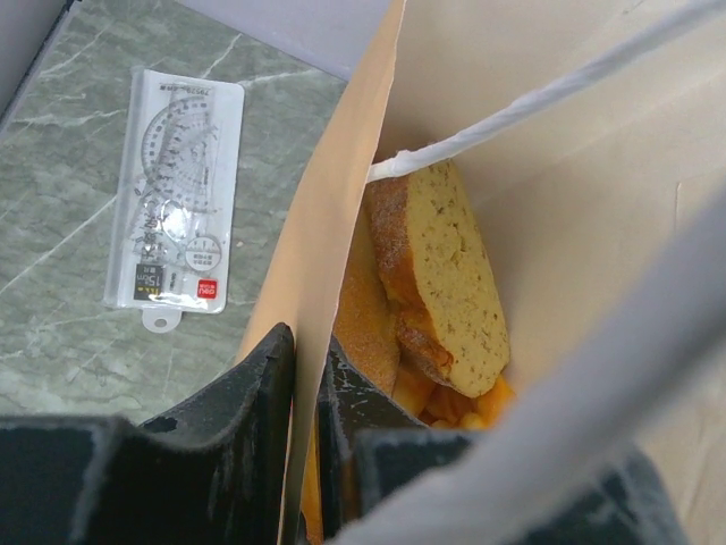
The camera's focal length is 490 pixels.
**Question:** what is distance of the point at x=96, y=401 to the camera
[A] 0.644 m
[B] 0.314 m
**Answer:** [B]

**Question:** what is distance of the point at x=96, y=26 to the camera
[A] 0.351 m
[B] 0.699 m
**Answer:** [A]

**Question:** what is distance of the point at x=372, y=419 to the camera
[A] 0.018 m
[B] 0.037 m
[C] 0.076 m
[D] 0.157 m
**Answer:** [C]

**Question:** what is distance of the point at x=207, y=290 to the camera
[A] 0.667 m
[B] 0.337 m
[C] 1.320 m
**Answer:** [B]

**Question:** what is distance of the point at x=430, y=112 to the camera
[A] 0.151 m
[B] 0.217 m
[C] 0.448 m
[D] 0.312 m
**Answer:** [B]

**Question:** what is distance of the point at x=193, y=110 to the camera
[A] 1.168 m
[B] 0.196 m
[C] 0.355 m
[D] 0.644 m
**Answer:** [C]

